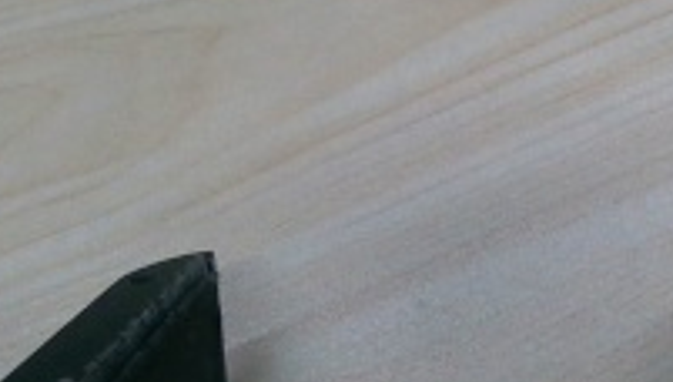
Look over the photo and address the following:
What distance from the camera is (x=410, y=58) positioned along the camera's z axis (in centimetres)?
17.9

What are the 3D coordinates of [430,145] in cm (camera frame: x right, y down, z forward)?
(2.2, -1.0, 16.4)

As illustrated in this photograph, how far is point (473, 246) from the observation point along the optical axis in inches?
5.90

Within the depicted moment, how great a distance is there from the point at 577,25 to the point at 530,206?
0.055 meters

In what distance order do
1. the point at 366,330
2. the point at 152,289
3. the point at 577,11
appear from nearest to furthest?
the point at 152,289 → the point at 366,330 → the point at 577,11

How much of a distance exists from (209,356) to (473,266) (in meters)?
0.065

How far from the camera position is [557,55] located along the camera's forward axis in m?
0.174

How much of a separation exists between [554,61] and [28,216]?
4.90 inches

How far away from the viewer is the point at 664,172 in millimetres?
153

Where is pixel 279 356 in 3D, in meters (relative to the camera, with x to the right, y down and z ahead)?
(-0.011, 0.033, 0.143)

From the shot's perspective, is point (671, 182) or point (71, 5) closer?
point (671, 182)

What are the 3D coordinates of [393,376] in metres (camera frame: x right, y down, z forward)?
(0.011, 0.036, 0.138)

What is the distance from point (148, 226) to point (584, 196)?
0.094 metres

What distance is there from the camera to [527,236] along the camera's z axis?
149 millimetres

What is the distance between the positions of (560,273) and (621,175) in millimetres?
28

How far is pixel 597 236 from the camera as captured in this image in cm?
14.7

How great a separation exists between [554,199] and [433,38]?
53 millimetres

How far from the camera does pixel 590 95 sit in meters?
0.166

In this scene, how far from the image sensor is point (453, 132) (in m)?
0.166

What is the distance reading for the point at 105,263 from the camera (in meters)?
0.159

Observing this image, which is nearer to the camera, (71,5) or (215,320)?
(215,320)

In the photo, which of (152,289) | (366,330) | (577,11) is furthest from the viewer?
(577,11)

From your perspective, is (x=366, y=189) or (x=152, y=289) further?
(x=366, y=189)
